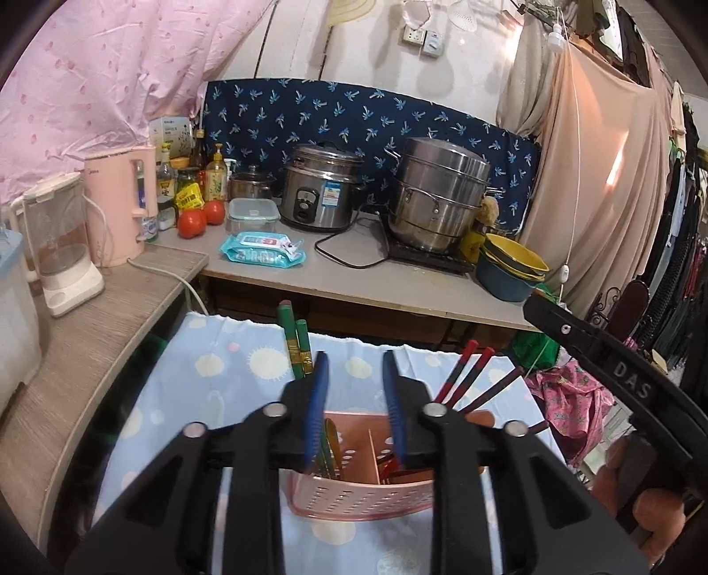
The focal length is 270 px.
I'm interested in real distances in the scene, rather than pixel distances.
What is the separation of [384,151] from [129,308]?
969 millimetres

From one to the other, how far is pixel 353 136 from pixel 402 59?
1.472 feet

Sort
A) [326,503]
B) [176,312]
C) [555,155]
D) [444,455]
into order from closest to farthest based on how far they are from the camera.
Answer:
1. [444,455]
2. [326,503]
3. [176,312]
4. [555,155]

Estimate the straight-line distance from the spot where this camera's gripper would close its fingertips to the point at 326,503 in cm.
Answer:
17.4

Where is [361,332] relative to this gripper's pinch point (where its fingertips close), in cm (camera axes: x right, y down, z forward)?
(2.0, 9.5, 63.6)

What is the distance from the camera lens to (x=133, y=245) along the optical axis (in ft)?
1.463

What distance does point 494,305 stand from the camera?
0.705 metres

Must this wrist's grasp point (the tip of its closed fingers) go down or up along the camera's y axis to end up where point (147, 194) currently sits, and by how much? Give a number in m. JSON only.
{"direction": "up", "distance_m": 0.222}

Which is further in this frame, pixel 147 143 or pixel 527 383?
pixel 527 383

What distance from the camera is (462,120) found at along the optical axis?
0.874 metres

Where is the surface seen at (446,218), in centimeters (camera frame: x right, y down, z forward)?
(26.2, -19.5, 72.8)

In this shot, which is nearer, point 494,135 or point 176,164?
point 176,164

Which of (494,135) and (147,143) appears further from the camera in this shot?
(494,135)

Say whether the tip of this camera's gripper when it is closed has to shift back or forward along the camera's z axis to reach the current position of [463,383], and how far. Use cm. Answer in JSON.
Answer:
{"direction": "forward", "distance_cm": 8.0}

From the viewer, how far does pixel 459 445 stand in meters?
0.062

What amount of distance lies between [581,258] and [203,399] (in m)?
1.481

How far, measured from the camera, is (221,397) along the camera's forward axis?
0.314 m

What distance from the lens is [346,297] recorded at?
0.584m

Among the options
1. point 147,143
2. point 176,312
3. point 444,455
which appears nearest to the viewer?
point 444,455

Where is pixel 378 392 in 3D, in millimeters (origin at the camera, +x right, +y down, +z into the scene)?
(37, 165, 402)

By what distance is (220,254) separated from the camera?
607mm

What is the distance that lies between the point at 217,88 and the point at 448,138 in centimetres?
96.3

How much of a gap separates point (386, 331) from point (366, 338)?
61 mm

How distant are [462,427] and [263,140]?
1.149 meters

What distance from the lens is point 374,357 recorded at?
0.471m

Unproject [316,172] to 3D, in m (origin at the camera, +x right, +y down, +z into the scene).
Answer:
(-0.112, -0.334, 0.741)

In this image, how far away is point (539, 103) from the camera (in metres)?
0.759
